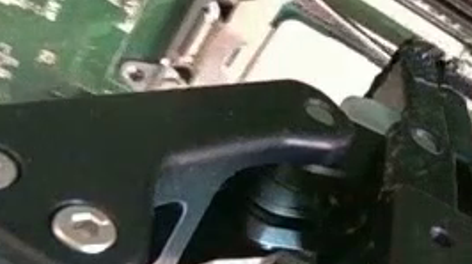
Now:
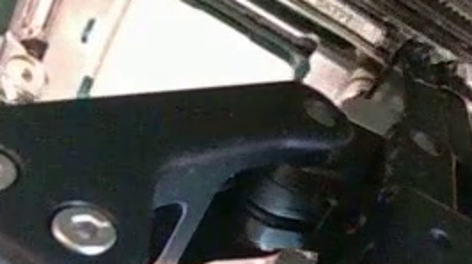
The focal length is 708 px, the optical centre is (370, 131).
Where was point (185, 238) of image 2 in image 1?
on the gripper
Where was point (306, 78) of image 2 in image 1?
hidden
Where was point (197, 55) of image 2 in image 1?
[322, 72]
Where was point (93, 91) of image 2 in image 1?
hidden
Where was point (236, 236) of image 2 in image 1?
on the gripper
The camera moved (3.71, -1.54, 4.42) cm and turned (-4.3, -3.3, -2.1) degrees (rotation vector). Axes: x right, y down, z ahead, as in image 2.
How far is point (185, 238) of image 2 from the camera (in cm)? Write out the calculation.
Same point in image 1: it moves with the camera, so can't triangulate
Estimated depth ≈ 9.5 cm
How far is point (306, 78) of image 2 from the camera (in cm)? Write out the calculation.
Same point in image 1: hidden, so can't triangulate
Estimated depth ≈ 15.8 cm
